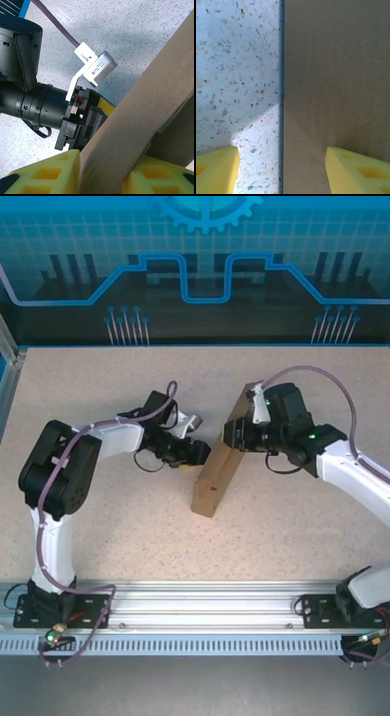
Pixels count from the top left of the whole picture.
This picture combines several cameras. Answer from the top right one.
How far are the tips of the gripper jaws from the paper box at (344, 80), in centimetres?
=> approximately 5.5 cm
